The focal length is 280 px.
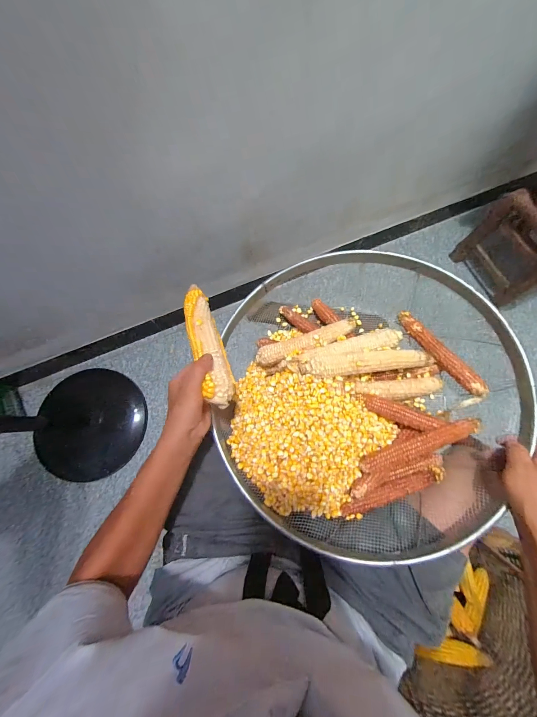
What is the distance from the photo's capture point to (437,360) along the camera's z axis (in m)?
0.503

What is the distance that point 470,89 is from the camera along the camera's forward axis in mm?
671

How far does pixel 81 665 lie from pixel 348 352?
1.515ft

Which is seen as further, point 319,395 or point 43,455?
point 43,455

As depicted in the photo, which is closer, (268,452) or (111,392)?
(268,452)

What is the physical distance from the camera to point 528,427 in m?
0.411

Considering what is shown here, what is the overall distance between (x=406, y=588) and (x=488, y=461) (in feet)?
0.751

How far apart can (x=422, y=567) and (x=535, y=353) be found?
34.29 inches

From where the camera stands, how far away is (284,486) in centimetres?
44.4

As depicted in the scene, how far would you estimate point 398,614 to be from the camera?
15.71 inches

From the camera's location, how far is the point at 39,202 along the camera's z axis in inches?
23.24

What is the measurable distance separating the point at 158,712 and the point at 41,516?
859mm

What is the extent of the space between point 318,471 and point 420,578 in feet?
0.681

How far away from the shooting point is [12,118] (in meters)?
0.500

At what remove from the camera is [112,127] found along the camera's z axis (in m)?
0.596

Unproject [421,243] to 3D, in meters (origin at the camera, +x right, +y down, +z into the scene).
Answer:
(0.605, -0.454, 1.090)

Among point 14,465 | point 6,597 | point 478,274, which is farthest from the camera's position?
point 478,274

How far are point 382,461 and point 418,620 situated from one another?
22.1cm

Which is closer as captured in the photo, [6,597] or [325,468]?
[325,468]

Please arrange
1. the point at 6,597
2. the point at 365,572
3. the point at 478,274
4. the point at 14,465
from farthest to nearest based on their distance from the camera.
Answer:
the point at 478,274, the point at 14,465, the point at 6,597, the point at 365,572

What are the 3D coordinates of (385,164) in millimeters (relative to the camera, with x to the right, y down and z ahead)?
(337, -557, 793)

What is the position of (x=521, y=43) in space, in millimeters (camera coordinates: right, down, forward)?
(555, -690, 606)

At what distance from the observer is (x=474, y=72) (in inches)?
25.40
